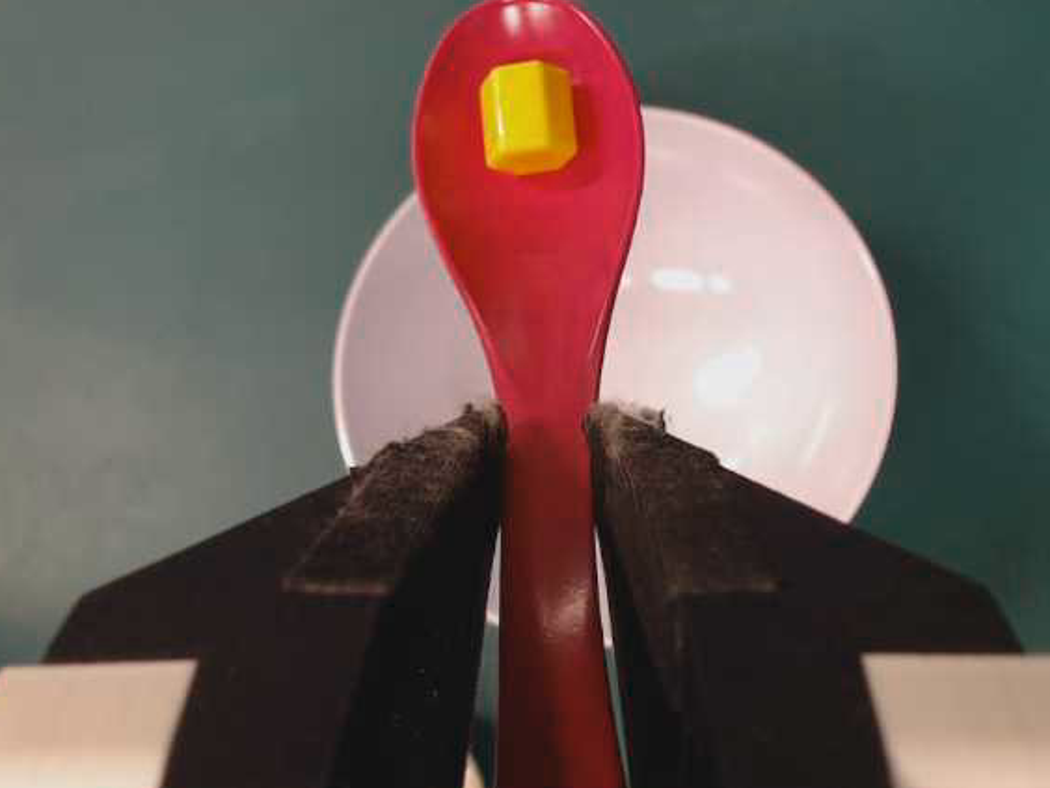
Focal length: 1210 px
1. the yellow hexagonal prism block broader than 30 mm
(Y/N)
N
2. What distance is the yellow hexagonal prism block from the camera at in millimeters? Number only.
153
